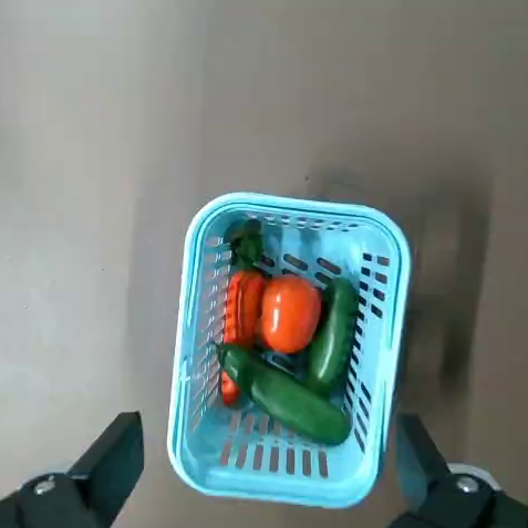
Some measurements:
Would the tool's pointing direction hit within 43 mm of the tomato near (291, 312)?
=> yes
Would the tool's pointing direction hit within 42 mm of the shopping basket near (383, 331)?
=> no
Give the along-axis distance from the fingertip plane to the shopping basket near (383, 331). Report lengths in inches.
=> around 9.5 in
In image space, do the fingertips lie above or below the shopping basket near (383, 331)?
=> below
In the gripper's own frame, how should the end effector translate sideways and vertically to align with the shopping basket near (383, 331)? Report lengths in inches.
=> 3.5 in to the right and 1.3 in down
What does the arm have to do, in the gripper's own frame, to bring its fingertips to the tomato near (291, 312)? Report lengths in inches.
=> 0.1 in to the right, 1.2 in down and 12.0 in forward
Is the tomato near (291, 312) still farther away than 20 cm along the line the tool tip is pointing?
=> yes
